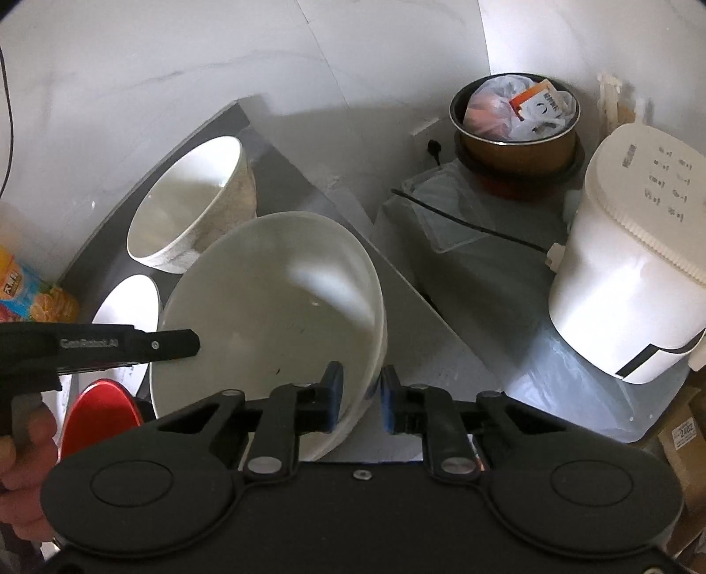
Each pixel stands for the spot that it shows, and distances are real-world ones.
### What's the as-the-crow-flies distance from the point at [581, 60] to the point at [247, 34]?
57 centimeters

### camera to the point at [247, 34] distance pls
34 centimeters

### Report the point-to-point distance between the point at [248, 105] and the point at [547, 237].
51 centimeters

### Tell me how far into the scene the point at [171, 176] sits, measured from the camera.
30 centimeters

### How far into the scene is the point at [248, 105], counting from the camera?
43 centimeters

### Is the point at [547, 237] more remote from the camera than the point at [377, 145]?
nope

